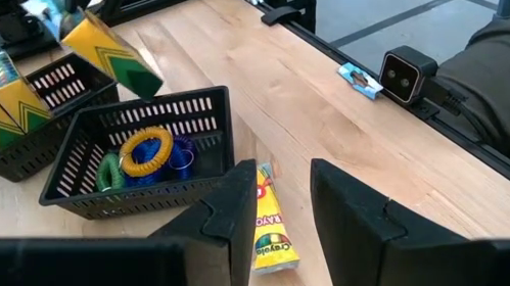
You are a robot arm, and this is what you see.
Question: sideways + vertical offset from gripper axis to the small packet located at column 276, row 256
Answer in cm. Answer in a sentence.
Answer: Aligning the claw with the small packet located at column 276, row 256 in the end effector's frame takes 0.5 cm right and 11.8 cm down.

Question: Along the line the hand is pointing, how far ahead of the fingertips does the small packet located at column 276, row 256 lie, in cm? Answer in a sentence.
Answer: The fingertips would come level with the small packet located at column 276, row 256 after a forward move of 9.1 cm.

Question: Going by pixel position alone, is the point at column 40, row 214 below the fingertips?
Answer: Yes.

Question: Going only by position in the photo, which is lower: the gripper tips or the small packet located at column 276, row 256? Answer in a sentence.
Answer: The small packet located at column 276, row 256 is lower in the photo.

